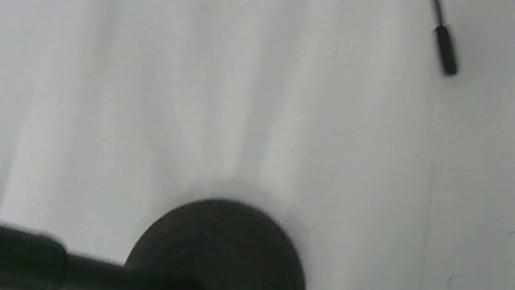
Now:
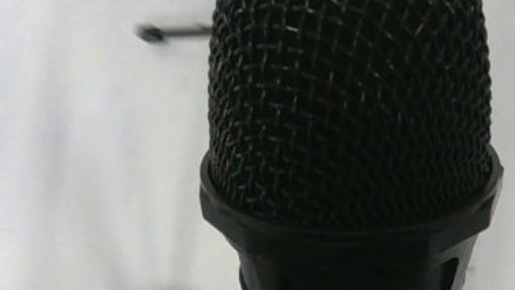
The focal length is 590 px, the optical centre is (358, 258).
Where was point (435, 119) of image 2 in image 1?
moved
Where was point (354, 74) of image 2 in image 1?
moved
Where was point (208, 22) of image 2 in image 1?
out of view
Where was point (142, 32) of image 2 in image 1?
out of view
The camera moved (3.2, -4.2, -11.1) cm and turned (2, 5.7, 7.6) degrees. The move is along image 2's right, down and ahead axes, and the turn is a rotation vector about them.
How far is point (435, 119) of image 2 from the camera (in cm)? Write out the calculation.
Same point in image 1: it moved, so can't triangulate
Estimated depth ≈ 8.1 cm
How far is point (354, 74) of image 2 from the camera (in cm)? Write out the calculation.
Same point in image 1: it moved, so can't triangulate
Estimated depth ≈ 7.8 cm
